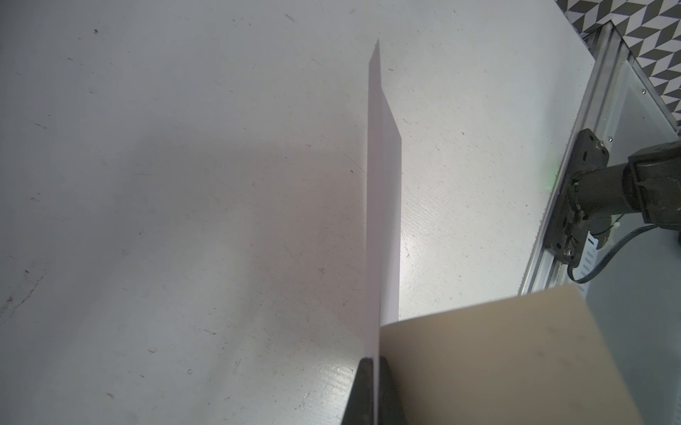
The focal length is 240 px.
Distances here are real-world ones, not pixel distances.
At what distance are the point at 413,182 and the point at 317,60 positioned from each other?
5.75 inches

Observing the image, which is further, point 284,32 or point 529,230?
point 529,230

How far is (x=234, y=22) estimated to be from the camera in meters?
0.199

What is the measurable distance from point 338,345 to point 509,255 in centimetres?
23.7

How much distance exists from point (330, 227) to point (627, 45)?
0.601m

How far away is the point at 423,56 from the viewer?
264mm

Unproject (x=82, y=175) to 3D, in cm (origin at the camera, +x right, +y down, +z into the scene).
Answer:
(-18.1, -2.7, 16.2)

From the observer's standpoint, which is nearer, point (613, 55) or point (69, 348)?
point (69, 348)

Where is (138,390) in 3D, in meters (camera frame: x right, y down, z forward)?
(-0.148, 0.115, 0.167)

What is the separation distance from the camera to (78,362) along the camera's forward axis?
0.158 meters

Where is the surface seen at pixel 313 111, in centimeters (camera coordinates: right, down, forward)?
(-3.1, -9.1, 21.8)

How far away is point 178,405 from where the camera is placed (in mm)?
175

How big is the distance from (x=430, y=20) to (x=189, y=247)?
0.328 meters

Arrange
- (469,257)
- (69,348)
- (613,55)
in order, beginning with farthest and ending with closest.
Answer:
1. (613,55)
2. (469,257)
3. (69,348)

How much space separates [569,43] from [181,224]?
55.2 cm

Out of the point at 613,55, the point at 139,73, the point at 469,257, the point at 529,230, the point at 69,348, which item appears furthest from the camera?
the point at 613,55

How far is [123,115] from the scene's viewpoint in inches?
6.80

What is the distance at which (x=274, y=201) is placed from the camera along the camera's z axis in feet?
0.664

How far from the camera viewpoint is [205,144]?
188 millimetres

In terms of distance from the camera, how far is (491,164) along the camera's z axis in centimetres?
29.4

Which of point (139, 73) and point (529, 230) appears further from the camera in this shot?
point (529, 230)

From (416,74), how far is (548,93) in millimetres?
223

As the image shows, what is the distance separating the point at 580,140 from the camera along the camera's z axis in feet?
1.139
